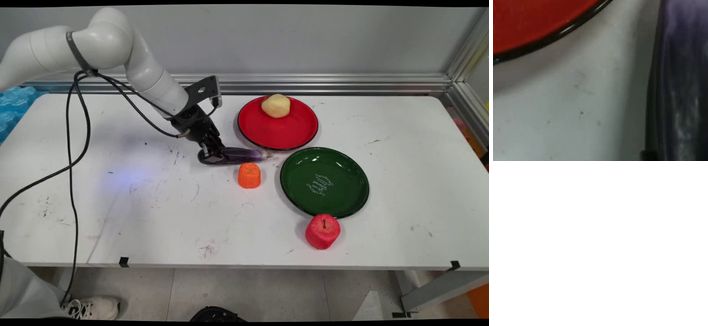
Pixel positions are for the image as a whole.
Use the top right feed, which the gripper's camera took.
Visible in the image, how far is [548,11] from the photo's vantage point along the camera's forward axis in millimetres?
252

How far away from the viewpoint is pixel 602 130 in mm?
239

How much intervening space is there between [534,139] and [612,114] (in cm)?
4.5

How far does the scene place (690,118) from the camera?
0.548 ft

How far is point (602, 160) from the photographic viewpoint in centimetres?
23.5

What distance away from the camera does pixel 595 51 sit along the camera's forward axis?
25.0 centimetres

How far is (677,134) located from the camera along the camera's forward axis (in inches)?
6.47

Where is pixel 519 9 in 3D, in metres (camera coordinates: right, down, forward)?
(-0.046, -0.041, 0.255)

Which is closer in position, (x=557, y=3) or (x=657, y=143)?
(x=657, y=143)

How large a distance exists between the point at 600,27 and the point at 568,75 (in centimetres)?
3.4

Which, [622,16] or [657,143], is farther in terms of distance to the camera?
[622,16]

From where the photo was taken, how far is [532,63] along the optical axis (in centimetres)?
24.9

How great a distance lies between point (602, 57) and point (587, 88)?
0.020m

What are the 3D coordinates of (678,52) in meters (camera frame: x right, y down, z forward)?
(0.031, -0.011, 0.176)

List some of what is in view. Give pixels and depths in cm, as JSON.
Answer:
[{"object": "eggplant", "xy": [689, 83], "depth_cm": 17.2}]

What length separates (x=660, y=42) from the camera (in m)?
0.180

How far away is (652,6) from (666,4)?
0.071 m
